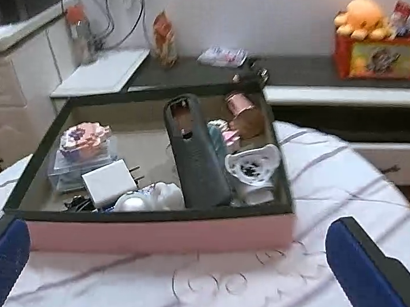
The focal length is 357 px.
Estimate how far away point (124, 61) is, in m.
1.495
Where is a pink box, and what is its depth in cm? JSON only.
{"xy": [159, 238], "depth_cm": 31.3}
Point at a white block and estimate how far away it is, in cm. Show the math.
Location: (109, 182)
Endpoints: (88, 193), (130, 175)
Apparent size = sqrt((130 - 88)^2 + (193 - 175)^2) = 46 px
Physical size: about 5.0 cm
Depth = focal length * physical size / apparent size = 357 * 5.0 / 46 = 38.8 cm
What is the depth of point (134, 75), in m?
1.431
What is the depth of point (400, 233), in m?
0.288
